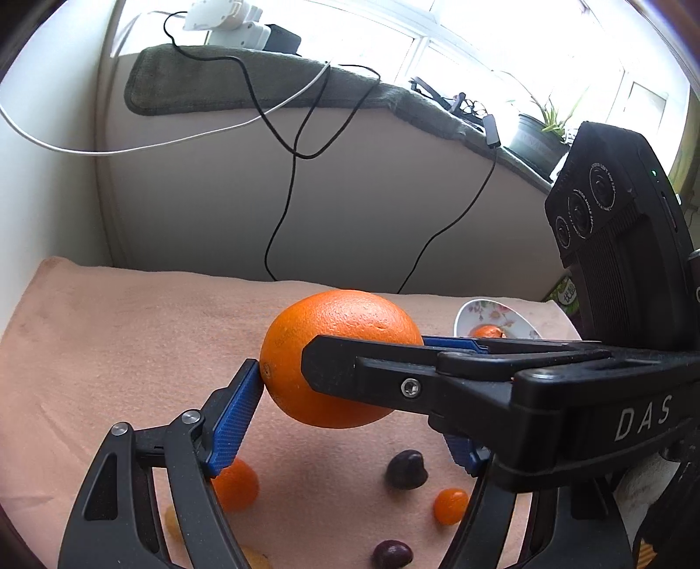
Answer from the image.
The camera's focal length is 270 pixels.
Report the depth value at the flowered white bowl at [472, 311]. Round it.
26 cm
The big orange at [341, 315] is it farther from camera than the kumquat at [449, 505]?
Nope
Please compare the mandarin at [233, 483] and the spot at [476, 154] and say which is nearer to the camera.
The mandarin at [233, 483]
Say the depth of the spot at [427, 435]. Round it.
18 cm
